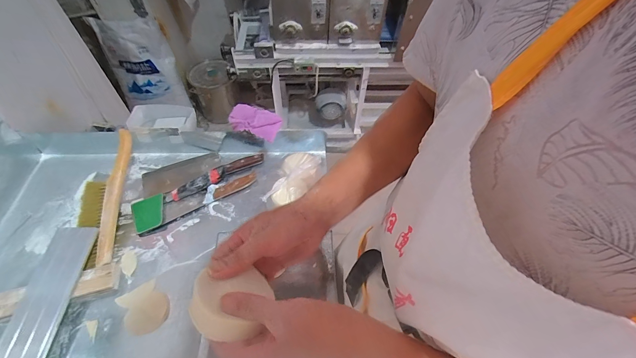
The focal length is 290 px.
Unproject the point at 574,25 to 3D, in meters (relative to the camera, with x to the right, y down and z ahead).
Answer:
(0.133, -0.080, 0.152)

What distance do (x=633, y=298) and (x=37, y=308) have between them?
85.9 cm

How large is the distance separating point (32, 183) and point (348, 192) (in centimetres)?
89.7

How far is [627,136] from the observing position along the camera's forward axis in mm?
132

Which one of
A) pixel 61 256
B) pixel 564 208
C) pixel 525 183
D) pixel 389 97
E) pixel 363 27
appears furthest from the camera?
pixel 389 97

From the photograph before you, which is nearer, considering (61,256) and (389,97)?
(61,256)

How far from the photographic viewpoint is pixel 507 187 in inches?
7.79

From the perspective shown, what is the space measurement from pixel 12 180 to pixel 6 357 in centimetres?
42.8

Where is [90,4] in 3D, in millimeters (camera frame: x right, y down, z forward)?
(-1188, -914, 1521)

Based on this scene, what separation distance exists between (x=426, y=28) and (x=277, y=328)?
13.15 inches

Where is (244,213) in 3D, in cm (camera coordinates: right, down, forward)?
(-18.5, 8.9, 73.9)

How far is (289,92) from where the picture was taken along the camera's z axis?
2342mm

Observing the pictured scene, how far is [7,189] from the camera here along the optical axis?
72.4 cm

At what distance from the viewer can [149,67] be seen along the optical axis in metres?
1.72

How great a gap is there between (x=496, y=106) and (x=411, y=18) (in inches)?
52.28

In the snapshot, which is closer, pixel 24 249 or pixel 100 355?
pixel 100 355

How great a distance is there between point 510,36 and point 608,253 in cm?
14.6

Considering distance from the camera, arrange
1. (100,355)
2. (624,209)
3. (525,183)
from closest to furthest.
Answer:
1. (624,209)
2. (525,183)
3. (100,355)

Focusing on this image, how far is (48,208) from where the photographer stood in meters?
0.74

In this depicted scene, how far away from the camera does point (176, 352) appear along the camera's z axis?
564mm

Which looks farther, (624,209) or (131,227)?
(131,227)

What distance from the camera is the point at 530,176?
18.1 cm
